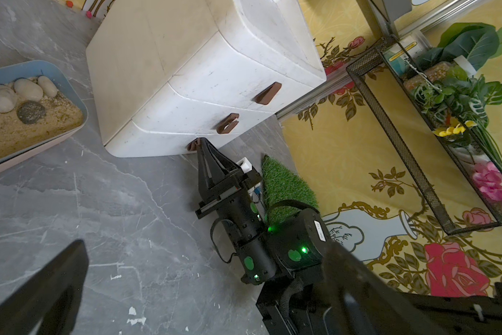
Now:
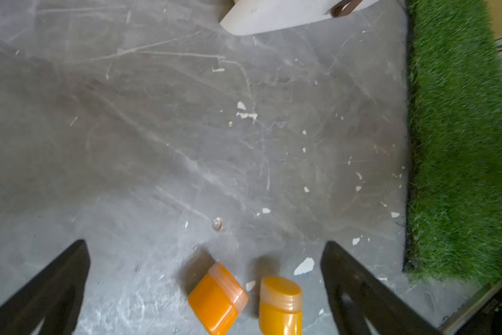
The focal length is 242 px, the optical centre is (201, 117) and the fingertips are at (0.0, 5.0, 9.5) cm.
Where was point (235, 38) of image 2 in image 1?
[134, 243]
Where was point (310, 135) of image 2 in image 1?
[192, 331]
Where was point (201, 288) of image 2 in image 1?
out of view
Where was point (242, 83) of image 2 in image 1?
[135, 287]
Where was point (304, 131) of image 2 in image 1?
[187, 327]
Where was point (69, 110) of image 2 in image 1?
out of view
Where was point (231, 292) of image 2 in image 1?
out of view
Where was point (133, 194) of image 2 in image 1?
out of view
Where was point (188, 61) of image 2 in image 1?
[89, 273]
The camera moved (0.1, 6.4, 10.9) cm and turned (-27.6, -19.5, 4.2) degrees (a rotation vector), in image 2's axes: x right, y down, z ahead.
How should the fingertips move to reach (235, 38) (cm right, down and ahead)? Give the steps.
In image 1: (134, 243)
Lens distortion: small, but non-square pixels can throw off triangulation
Depth: about 24.6 cm
Right of the camera: about 3.4 cm
Down from the camera: about -7.5 cm
From the fingertips = (right, down, depth) - fingertips = (3.4, -7.5, 24.6) - (0.0, 5.0, 9.5) = (3.4, -12.5, 15.1) cm
If I closed now, would that point be between the fingertips? no
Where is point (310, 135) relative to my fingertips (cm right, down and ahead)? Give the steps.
In image 1: (192, 331)
Lens distortion: small, but non-square pixels can throw off triangulation
Depth: about 26.5 cm
Right of the camera: about 12.0 cm
Down from the camera: about 1.8 cm
From the fingertips = (right, down, depth) - fingertips = (12.0, 1.8, 26.5) - (0.0, 5.0, 9.5) = (12.0, -3.2, 17.0) cm
If I closed now, would that point be between the fingertips? no
